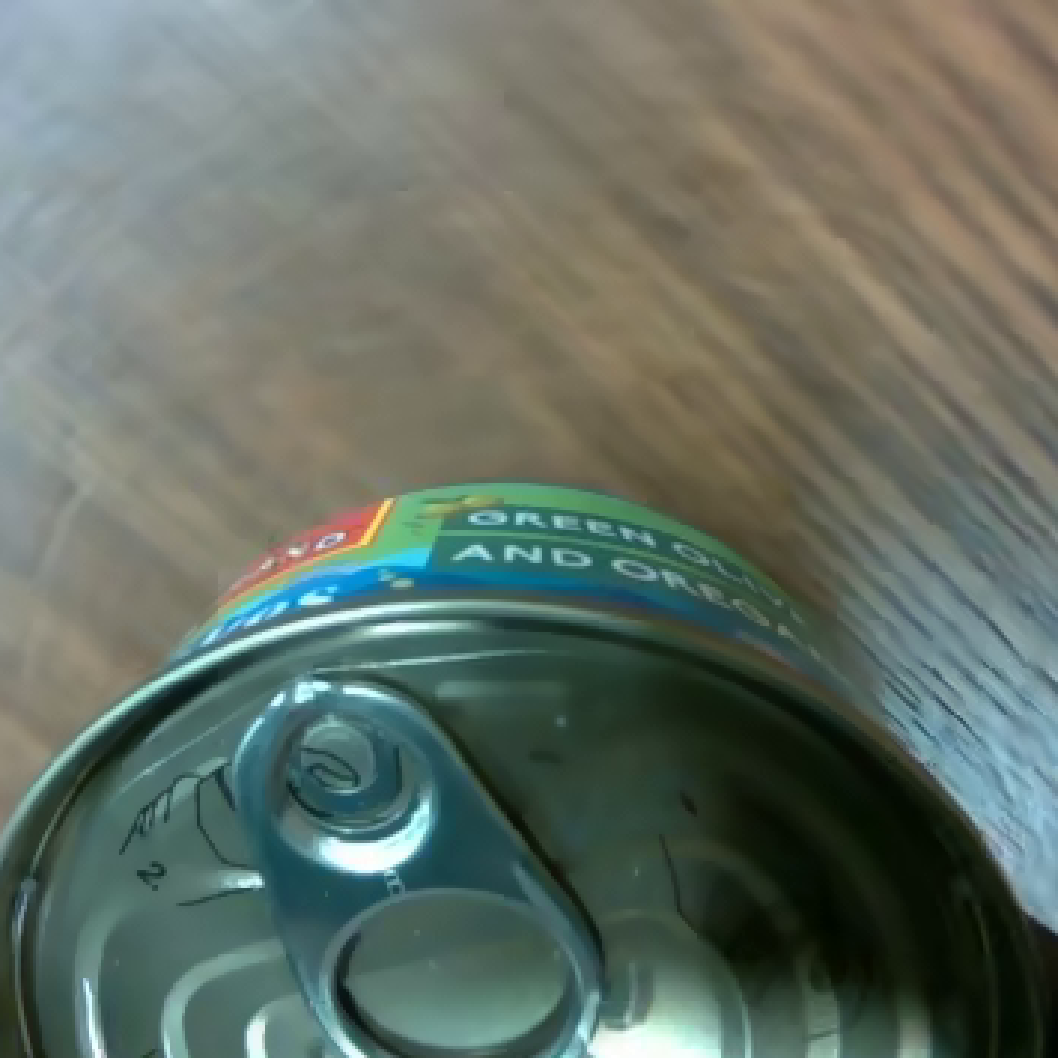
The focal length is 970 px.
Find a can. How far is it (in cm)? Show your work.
Position in the image: (493, 818)
Endpoints: (43, 777), (928, 777)
Apparent size = 928 - 43 = 885 px
Physical size ~ 6.3 cm
Distance = focal length * physical size / apparent size = 970 * 6.3 / 885 = 6.9 cm
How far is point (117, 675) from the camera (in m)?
0.097
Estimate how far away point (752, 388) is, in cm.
8.5
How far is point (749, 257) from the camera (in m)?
0.082
